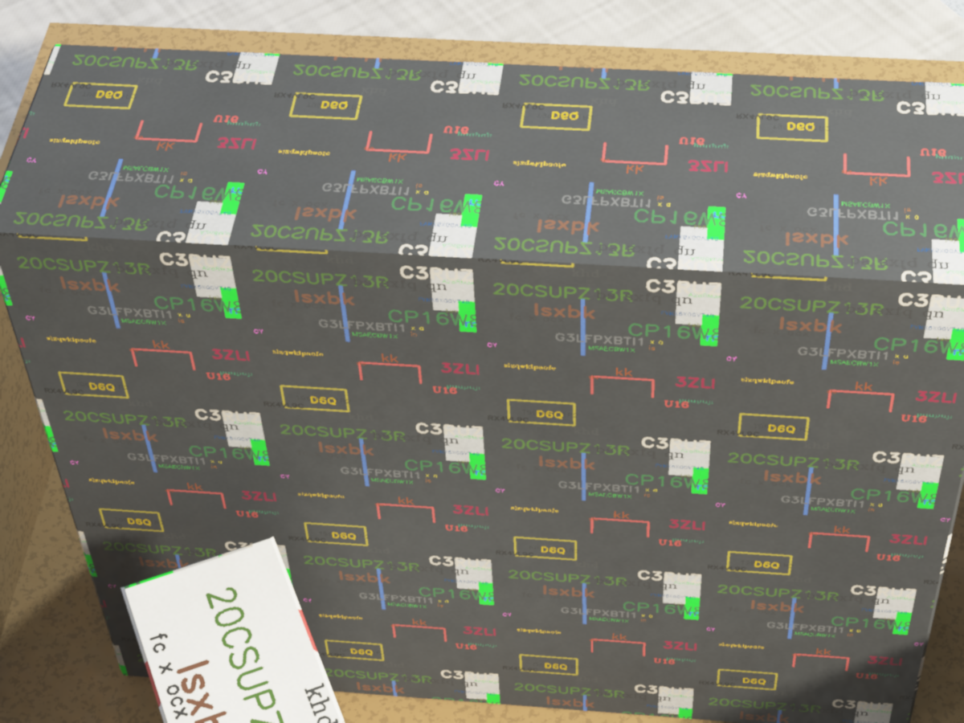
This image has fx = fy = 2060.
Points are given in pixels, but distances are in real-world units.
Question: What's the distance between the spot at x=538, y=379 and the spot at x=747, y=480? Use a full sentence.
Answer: The spot at x=538, y=379 and the spot at x=747, y=480 are 2.2 in apart.

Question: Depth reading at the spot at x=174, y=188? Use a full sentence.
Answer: The spot at x=174, y=188 lies at roughly 17.0 in from the camera.

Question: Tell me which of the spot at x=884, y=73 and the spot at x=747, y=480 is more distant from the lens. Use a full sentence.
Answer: When the spot at x=884, y=73 and the spot at x=747, y=480 are compared by camera distance, the farther is the spot at x=884, y=73.

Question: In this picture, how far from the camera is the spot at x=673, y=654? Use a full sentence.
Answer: The range from the camera to the spot at x=673, y=654 is 20.2 in.

